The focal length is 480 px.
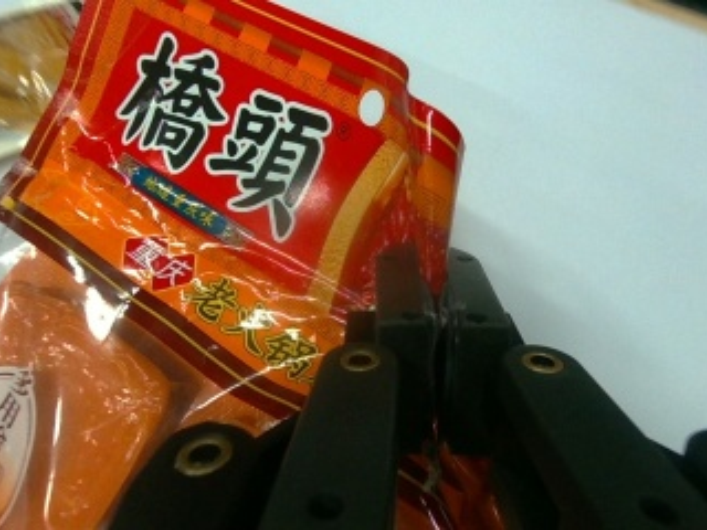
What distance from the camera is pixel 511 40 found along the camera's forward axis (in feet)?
0.799

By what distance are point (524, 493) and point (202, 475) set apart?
0.141 ft

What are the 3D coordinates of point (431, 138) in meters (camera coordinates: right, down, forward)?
(0.017, -0.027, 0.103)

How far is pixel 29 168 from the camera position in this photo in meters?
0.136

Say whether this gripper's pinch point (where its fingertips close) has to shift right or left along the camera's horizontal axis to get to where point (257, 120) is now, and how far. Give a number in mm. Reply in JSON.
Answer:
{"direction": "left", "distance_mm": 37}

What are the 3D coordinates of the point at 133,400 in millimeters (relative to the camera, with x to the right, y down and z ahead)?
(-48, 30, 108)

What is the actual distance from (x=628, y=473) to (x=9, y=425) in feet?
0.366

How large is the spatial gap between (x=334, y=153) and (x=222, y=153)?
2.9cm

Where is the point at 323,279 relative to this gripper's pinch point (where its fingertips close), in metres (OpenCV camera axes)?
(-0.021, -0.003, 0.004)

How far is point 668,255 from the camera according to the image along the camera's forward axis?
0.582 feet

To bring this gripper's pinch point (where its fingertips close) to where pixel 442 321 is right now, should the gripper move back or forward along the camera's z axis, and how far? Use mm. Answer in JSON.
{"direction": "back", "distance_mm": 28}

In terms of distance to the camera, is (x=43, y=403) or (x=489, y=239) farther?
(x=489, y=239)

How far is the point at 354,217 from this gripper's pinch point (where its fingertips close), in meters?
0.022

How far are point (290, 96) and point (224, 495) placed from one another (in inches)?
3.65

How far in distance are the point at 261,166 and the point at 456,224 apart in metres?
0.091

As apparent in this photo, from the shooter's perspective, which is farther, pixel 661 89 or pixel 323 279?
pixel 661 89

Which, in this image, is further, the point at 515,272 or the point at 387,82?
the point at 515,272

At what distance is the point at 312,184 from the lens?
116mm

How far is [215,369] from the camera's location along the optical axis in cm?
11.1

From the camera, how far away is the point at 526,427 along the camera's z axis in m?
0.062

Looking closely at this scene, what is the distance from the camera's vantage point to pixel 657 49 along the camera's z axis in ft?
0.792

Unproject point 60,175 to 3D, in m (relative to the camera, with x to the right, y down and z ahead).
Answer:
(-0.079, -0.024, 0.132)

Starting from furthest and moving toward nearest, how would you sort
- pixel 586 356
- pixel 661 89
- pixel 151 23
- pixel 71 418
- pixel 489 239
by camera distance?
1. pixel 661 89
2. pixel 489 239
3. pixel 586 356
4. pixel 151 23
5. pixel 71 418

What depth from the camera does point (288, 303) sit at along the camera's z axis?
4.54 inches

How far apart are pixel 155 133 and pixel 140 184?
0.014 metres

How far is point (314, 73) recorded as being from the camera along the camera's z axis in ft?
0.375

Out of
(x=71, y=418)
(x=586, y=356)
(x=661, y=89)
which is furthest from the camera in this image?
(x=661, y=89)
